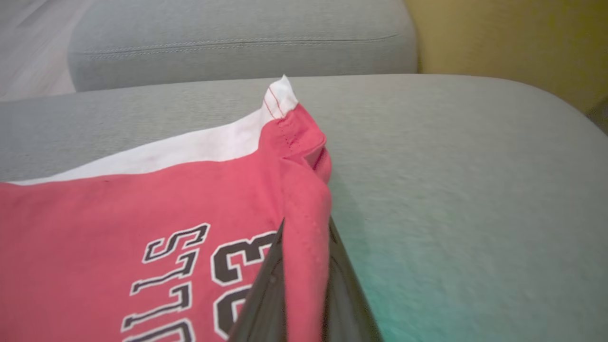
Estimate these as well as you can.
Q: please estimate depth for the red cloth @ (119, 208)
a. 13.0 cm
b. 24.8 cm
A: a.
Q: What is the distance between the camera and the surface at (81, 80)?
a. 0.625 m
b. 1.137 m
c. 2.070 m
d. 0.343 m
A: d.
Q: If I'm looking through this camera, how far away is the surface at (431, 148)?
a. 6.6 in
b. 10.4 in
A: a.
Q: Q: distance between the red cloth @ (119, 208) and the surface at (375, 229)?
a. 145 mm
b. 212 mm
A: a.
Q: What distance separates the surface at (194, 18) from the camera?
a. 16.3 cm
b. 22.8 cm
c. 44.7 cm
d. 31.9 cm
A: d.
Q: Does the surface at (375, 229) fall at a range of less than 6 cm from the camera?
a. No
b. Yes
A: a.
